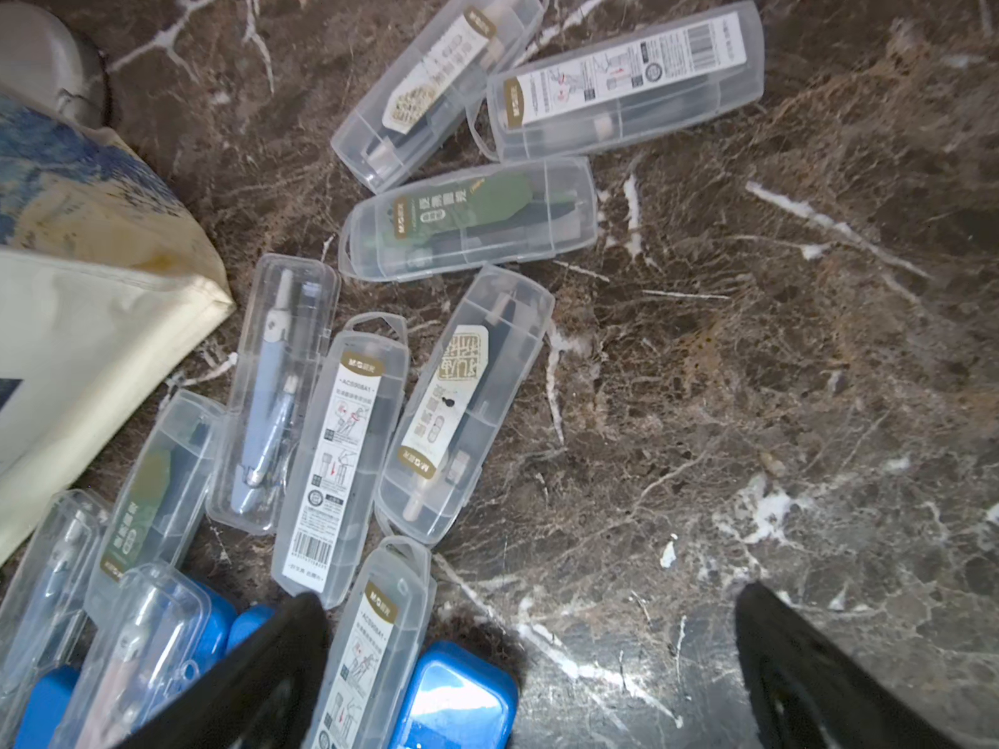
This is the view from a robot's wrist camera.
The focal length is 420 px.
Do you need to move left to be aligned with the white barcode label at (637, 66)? No.
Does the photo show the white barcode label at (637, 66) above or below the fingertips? The white barcode label at (637, 66) appears above the fingertips in the photo.
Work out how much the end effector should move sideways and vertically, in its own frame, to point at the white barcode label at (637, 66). Move the gripper 4.8 cm right and 11.9 cm up.
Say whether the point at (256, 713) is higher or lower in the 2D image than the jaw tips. The point at (256, 713) is lower in the 2D image.
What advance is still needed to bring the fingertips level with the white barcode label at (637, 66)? The white barcode label at (637, 66): 17.0 cm.
